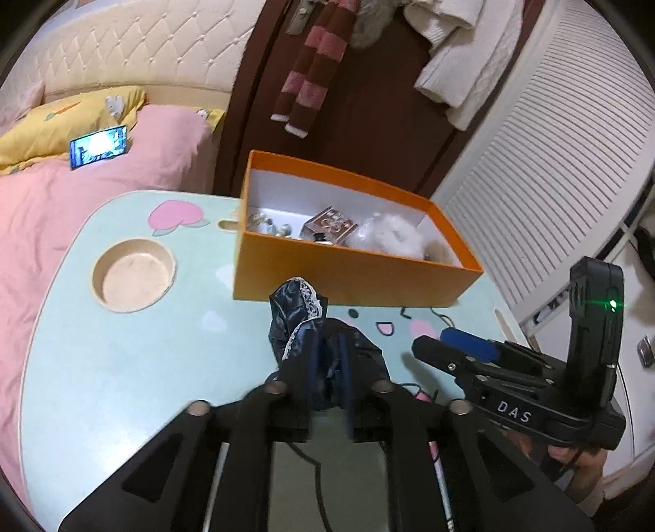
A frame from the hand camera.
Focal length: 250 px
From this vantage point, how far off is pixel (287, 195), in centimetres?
The depth is 27cm.
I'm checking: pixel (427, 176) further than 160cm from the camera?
No.
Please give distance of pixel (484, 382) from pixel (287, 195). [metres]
It's about 0.25m.
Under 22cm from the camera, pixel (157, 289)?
Yes.
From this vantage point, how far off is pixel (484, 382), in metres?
The depth is 0.11m.
